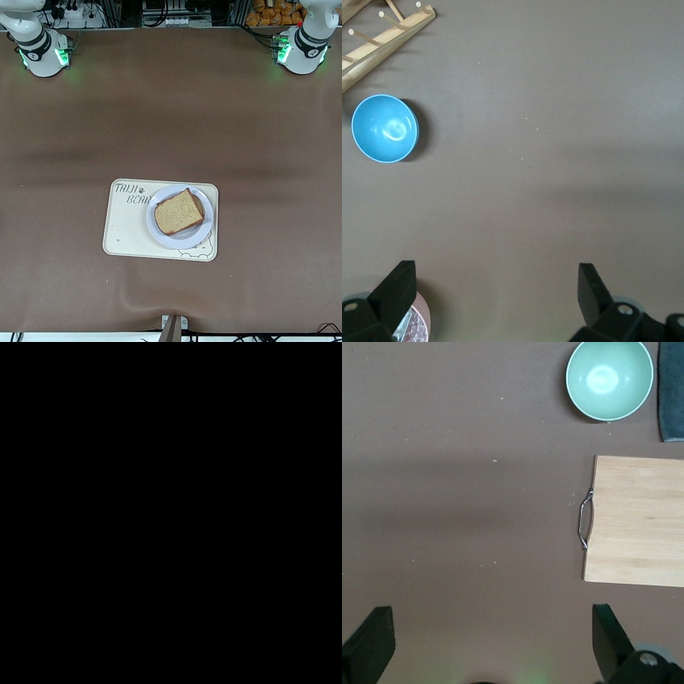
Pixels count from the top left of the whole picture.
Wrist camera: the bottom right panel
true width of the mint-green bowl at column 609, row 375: 0.135 m.
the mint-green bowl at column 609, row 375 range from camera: 0.555 m.
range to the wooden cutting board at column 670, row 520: 0.604 m.
